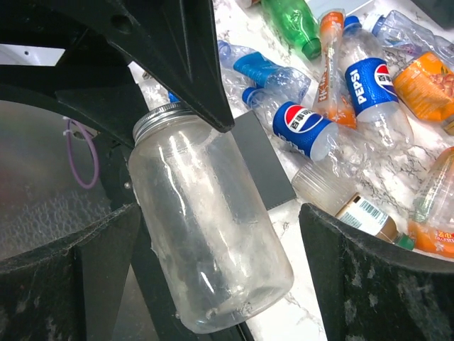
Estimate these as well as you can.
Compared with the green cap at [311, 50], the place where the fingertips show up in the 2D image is lower.
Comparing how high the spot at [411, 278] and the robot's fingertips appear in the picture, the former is lower.
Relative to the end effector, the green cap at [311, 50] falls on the right.
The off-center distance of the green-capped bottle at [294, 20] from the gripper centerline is 0.11 meters to the right.
